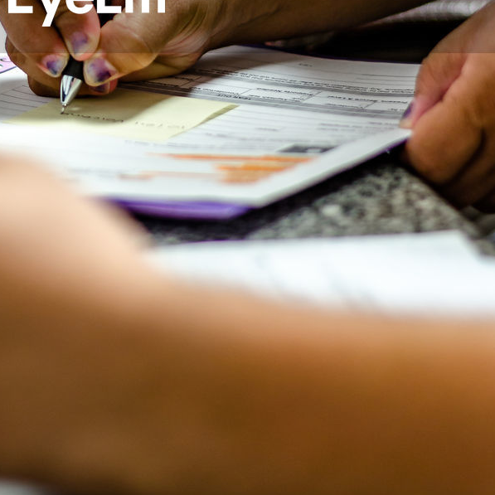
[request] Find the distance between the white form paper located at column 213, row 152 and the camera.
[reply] 30.0in
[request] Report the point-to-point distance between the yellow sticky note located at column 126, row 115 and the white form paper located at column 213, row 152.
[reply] 2.3in
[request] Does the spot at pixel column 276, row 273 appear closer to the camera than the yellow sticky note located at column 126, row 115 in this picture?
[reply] yes
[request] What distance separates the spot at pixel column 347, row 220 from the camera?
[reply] 28.6in
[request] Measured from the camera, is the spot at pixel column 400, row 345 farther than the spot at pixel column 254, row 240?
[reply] no
